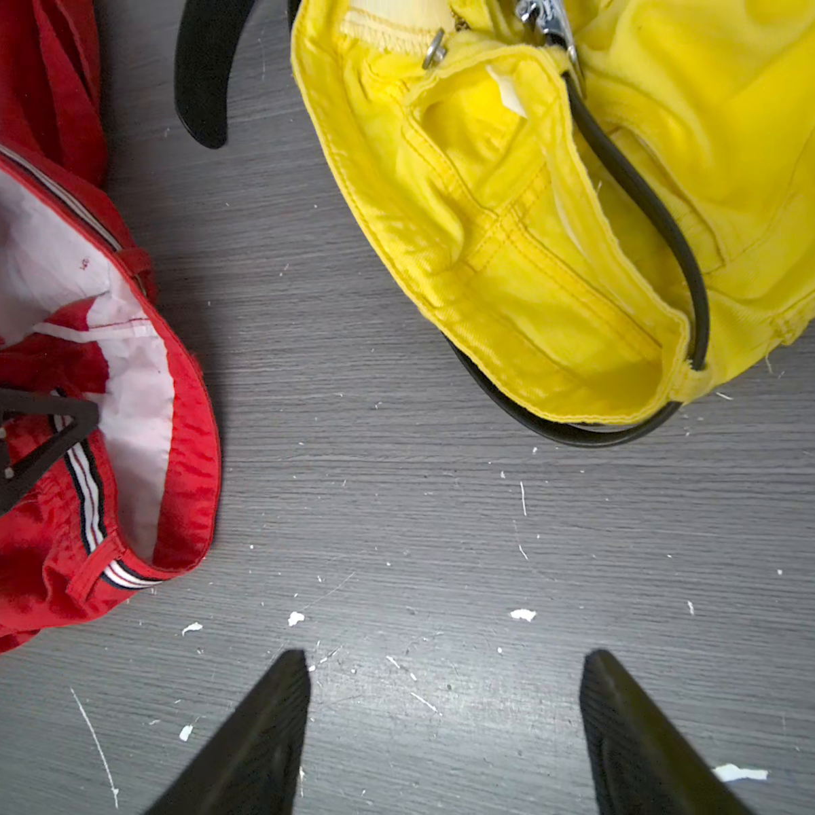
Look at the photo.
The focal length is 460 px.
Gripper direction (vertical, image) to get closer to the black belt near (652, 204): up.
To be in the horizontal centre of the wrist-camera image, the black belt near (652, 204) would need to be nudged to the left.
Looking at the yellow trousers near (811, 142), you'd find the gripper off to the left in this shot.
